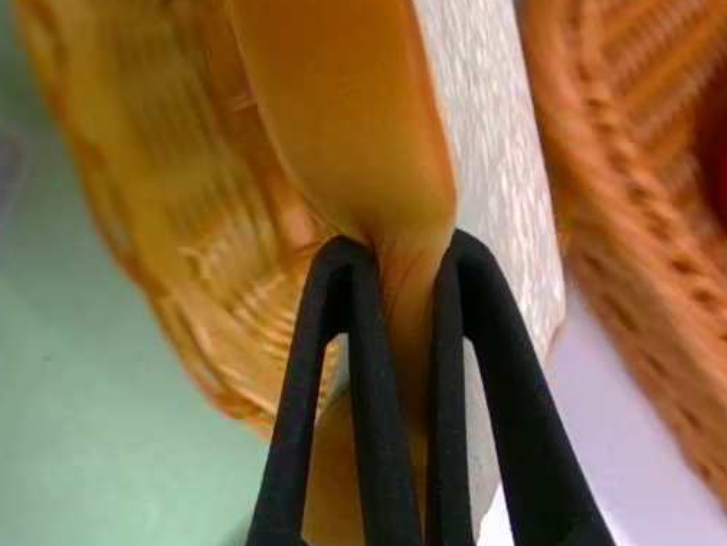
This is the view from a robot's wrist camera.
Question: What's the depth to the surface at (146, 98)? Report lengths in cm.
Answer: 23.0

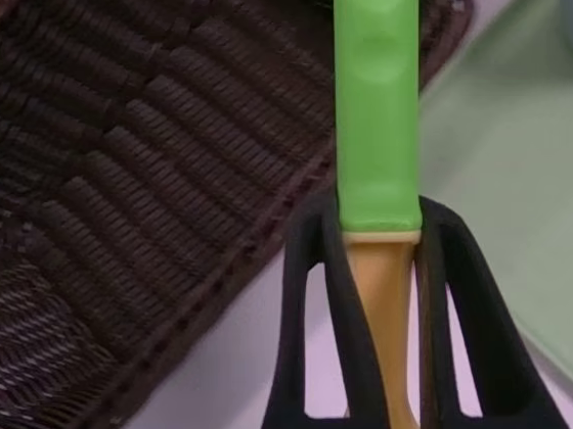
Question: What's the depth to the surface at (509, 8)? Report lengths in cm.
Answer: 34.8

